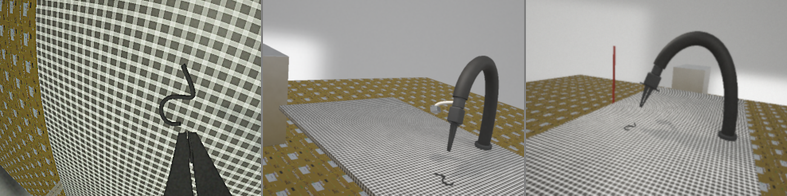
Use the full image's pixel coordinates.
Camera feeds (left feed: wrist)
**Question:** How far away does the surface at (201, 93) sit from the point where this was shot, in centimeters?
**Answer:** Estimated at 24.6 cm.

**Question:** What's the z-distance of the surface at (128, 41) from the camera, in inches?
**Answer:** 10.5 in or so.

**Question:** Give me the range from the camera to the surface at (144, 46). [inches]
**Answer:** Close to 10.2 in.

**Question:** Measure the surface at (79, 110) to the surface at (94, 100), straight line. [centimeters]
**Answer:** roughly 5.4 cm

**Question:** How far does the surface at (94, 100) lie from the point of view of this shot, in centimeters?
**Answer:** Somewhere near 35.2 cm.

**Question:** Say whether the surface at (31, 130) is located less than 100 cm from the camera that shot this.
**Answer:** no

